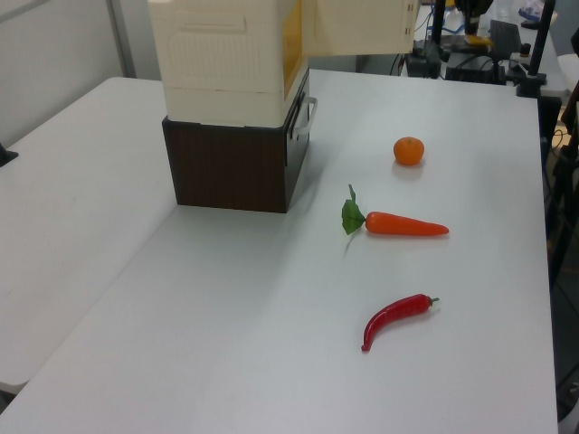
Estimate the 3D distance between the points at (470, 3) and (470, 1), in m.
0.004
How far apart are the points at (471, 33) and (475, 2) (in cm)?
6.6
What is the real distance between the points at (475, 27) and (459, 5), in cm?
6.0
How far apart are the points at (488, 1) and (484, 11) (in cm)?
3.4
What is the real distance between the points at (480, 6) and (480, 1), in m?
0.011
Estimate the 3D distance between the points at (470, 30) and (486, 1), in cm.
8.2
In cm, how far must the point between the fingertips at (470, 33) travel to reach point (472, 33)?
0.8
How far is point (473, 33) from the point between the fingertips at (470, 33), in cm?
0.8
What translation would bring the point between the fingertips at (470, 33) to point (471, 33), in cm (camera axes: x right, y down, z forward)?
-0.1, 0.3, -0.8
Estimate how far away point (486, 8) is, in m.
1.135
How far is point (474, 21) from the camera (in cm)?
117.2
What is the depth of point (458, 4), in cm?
118.9
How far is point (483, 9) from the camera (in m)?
1.144
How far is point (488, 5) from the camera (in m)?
1.125
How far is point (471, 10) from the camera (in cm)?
115.3
